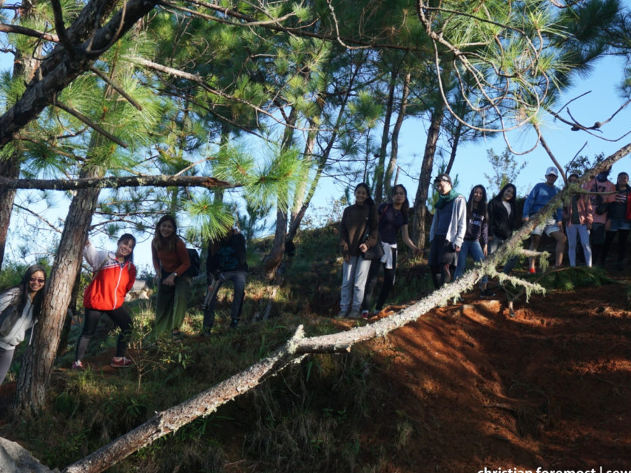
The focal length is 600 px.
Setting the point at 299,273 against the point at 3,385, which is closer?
the point at 3,385

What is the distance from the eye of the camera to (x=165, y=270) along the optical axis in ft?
23.0

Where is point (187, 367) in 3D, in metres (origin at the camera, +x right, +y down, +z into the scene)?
(-1.39, 1.42, 6.50)

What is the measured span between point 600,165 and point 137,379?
16.2 feet

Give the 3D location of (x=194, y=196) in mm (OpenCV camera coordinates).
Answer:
(-935, -311, 4626)

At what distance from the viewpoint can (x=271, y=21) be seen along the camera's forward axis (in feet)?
14.8

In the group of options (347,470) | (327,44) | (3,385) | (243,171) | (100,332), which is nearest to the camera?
(243,171)

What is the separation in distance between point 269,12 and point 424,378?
392 centimetres

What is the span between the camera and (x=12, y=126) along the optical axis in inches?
138

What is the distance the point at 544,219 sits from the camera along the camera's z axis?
13.0ft

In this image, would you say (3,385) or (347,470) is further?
(3,385)

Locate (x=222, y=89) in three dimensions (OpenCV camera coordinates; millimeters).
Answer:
(-1099, -1740, 7083)

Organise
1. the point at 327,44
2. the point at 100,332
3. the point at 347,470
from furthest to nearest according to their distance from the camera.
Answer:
the point at 100,332 → the point at 327,44 → the point at 347,470

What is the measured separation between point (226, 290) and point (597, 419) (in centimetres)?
758

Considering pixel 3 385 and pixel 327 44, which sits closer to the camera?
pixel 3 385

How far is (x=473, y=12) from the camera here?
3948mm

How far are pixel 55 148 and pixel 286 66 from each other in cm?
457

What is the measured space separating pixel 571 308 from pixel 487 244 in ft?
4.40

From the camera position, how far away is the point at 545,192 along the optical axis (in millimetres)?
8488

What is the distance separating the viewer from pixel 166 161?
14.6ft

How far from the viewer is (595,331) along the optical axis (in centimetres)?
709

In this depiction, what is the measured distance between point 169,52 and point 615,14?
6392 millimetres

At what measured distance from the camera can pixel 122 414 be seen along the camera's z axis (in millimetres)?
5897
